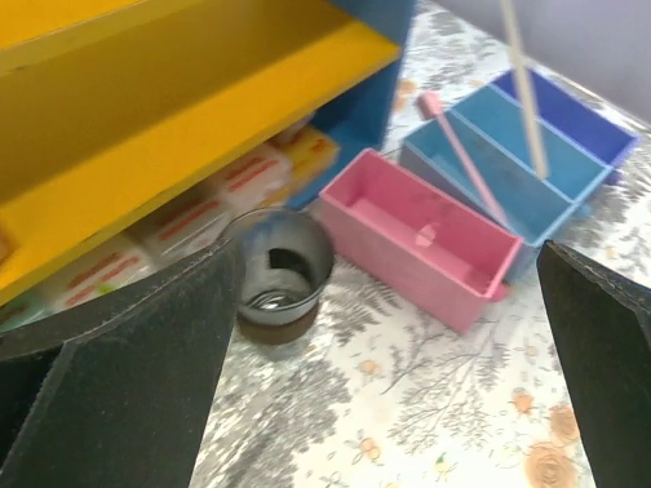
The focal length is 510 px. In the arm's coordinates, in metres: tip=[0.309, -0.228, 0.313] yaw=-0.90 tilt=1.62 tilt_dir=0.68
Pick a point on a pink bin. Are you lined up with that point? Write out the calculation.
Pink bin: at (437, 251)
Going straight down, the gripper lands at: (322, 485)
Gap right in the image ≈ 0.091 m
Gap up in the image ≈ 0.208 m
Image right, in the arm's axes = (cos(yaw), sin(yaw)) = (cos(-0.90), sin(-0.90)) = (0.622, -0.783)
Image up, in the arm's axes = (-sin(yaw), cos(yaw)) = (0.783, 0.622)
Move = gap right × image right + gap up × image up = 0.091 × (0.622, -0.783) + 0.208 × (0.783, 0.622) = (0.219, 0.058) m
Target = tip + move = (0.309, -0.228) + (0.219, 0.058) = (0.528, -0.170) m
Length of the move = √(0.219² + 0.058²) = 0.227 m
Lined up (within 0.02 m)? 0.227 ≥ 0.02, so no
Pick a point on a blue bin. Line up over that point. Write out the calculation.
Blue bin: at (534, 205)
Going straight down, the gripper lands at: (322, 485)
Gap right in the image ≈ 0.186 m
Gap up in the image ≈ 0.252 m
Image right, in the arm's axes = (cos(yaw), sin(yaw)) = (cos(-0.90), sin(-0.90)) = (0.622, -0.783)
Image up, in the arm's axes = (-sin(yaw), cos(yaw)) = (0.783, 0.622)
Move = gap right × image right + gap up × image up = 0.186 × (0.622, -0.783) + 0.252 × (0.783, 0.622) = (0.313, 0.011) m
Target = tip + move = (0.309, -0.228) + (0.313, 0.011) = (0.622, -0.217) m
Length of the move = √(0.313² + 0.011²) = 0.313 m
Lined up already (within 0.02 m)? 0.313 ≥ 0.02, so no
